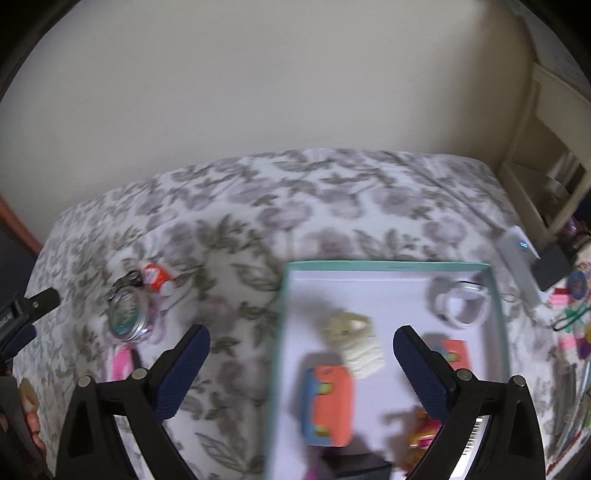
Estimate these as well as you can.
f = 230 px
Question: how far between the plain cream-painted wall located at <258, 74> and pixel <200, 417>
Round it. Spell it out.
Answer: forty-six centimetres

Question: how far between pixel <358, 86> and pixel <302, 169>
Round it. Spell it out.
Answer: seventeen centimetres

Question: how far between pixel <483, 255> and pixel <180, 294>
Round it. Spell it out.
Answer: thirty-nine centimetres

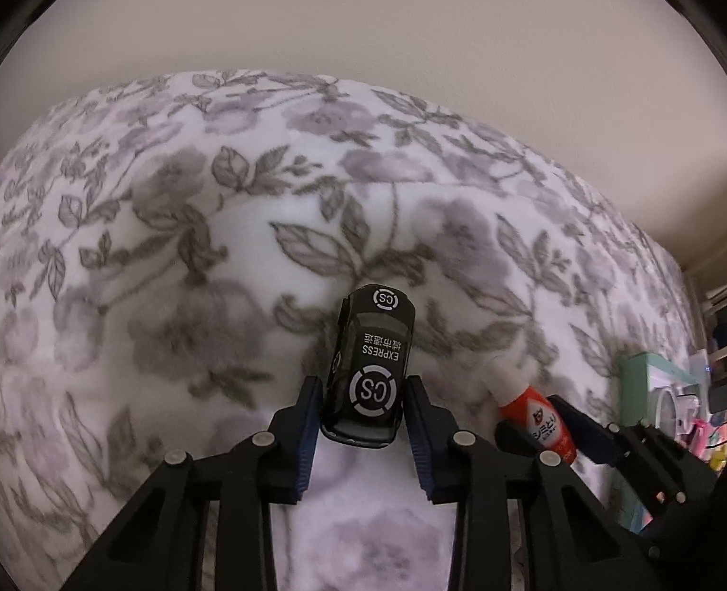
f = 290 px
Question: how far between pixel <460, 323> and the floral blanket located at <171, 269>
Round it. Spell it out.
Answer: sixteen centimetres

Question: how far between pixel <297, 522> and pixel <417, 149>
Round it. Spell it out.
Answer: twenty-six centimetres

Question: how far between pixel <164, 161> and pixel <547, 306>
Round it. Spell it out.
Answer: thirty centimetres

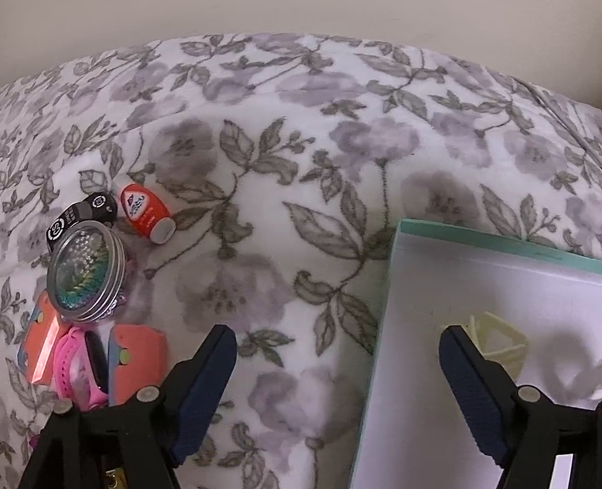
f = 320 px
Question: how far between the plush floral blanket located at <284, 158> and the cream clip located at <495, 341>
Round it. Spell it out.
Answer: nineteen centimetres

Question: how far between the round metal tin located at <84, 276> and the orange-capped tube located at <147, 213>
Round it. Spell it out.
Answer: six centimetres

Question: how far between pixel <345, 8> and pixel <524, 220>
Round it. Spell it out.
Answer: twenty-eight centimetres

